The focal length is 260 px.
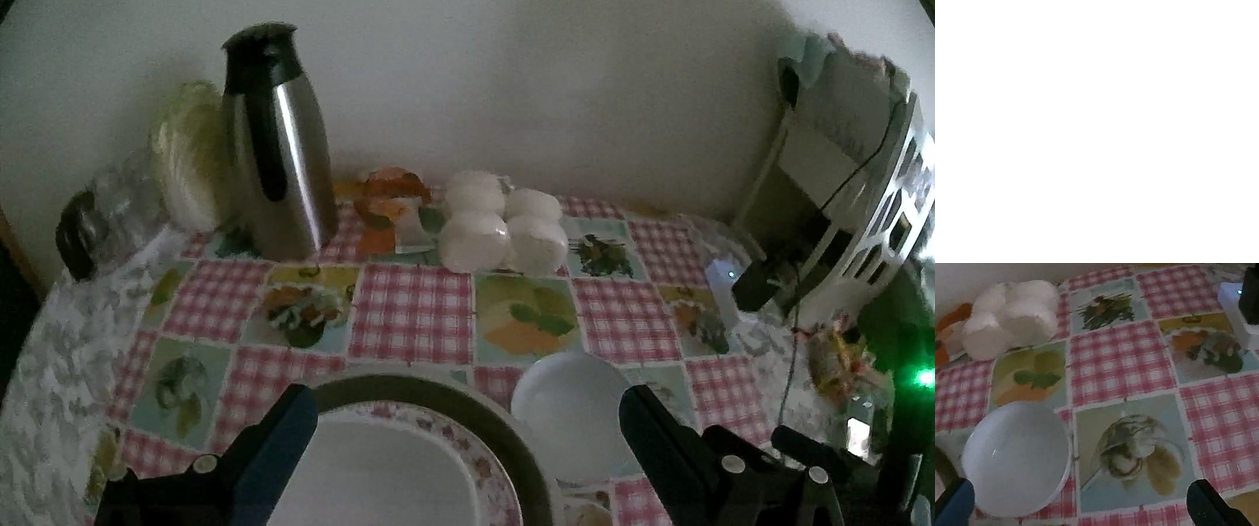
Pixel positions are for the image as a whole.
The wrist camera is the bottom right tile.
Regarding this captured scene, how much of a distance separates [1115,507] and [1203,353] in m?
0.21

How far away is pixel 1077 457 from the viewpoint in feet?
0.86

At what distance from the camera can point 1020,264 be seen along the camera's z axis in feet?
1.52

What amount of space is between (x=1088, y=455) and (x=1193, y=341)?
0.20 m

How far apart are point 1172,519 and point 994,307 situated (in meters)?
0.36

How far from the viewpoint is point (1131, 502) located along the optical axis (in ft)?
0.74

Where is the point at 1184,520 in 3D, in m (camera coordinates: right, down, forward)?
(0.081, 0.113, 0.204)

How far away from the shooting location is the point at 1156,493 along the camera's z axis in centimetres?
22.4

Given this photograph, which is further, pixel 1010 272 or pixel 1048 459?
pixel 1010 272

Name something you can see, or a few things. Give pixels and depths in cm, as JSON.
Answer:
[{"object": "black charger", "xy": [1258, 299], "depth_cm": 24.4}]

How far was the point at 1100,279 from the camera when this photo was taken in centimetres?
44.2

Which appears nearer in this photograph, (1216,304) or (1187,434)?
(1187,434)

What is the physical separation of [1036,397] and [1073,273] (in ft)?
1.03

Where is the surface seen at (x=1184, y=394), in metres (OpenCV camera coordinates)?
(0.098, -0.001, 0.275)

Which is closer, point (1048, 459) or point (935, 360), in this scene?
point (1048, 459)

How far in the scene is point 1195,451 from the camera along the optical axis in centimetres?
23.8

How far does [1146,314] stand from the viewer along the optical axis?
0.36m

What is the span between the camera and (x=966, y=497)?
0.09 m
